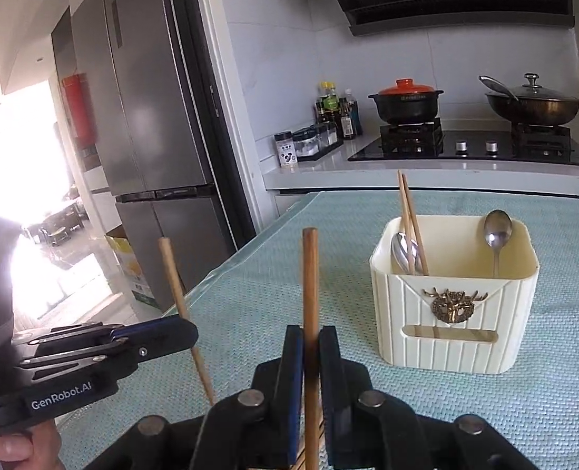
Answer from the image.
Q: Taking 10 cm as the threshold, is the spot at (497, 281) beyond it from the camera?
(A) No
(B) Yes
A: (B)
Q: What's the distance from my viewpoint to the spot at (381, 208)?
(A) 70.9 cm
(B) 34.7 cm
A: (A)
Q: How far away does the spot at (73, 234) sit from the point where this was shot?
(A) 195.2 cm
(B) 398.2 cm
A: (B)
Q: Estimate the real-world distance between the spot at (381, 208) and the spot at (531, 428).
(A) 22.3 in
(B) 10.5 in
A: (A)
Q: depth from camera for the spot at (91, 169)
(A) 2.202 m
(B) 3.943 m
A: (A)
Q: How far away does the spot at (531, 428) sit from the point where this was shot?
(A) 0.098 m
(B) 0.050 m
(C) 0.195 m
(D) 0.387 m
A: (C)
